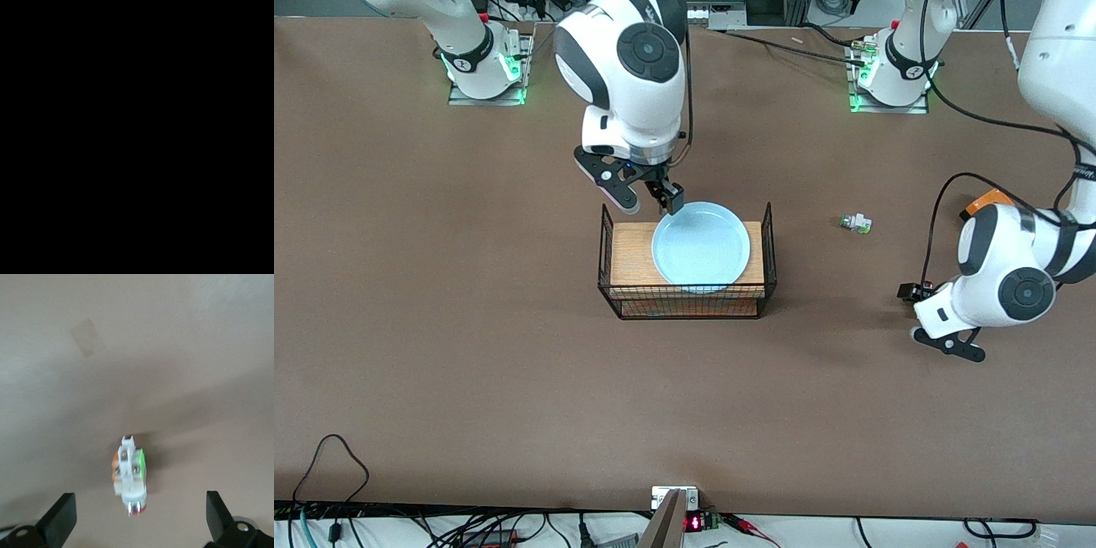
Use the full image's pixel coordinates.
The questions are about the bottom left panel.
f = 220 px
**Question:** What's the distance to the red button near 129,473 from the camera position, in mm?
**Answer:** Approximately 216 mm

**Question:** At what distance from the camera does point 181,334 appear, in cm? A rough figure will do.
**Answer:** Approximately 20 cm

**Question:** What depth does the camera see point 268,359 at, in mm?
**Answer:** Approximately 197 mm

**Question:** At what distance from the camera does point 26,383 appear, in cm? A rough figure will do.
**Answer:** Approximately 23 cm

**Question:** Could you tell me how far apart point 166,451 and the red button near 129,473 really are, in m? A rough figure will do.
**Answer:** Approximately 0.05 m

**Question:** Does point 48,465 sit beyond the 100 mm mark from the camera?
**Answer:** Yes

